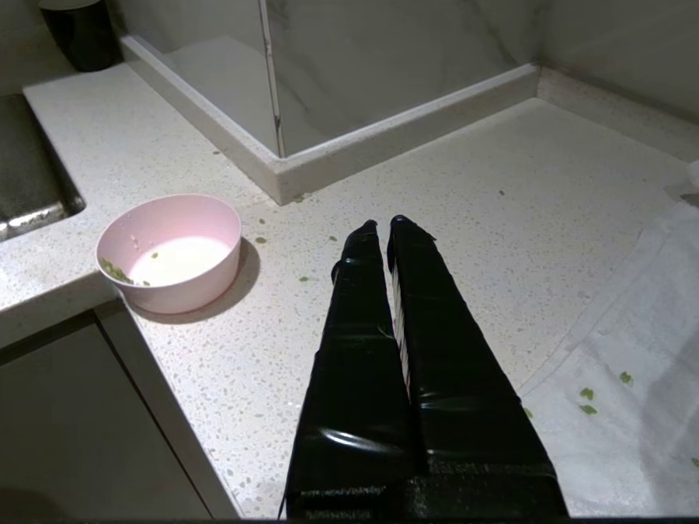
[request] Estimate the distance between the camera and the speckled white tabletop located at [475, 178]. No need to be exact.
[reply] 55 centimetres
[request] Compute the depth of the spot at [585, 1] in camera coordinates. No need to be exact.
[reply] 61 centimetres
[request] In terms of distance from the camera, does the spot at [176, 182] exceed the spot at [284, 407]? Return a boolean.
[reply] True
